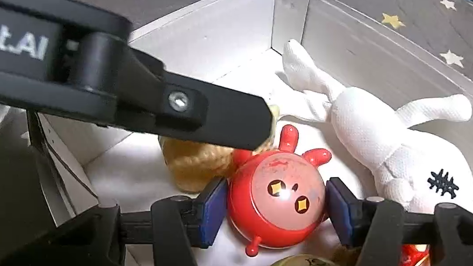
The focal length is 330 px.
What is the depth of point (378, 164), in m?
0.172
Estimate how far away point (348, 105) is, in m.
0.191
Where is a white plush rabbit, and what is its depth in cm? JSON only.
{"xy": [420, 170], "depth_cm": 15.3}
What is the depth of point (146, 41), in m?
0.183
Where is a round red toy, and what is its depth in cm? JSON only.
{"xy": [277, 188], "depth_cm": 12.8}
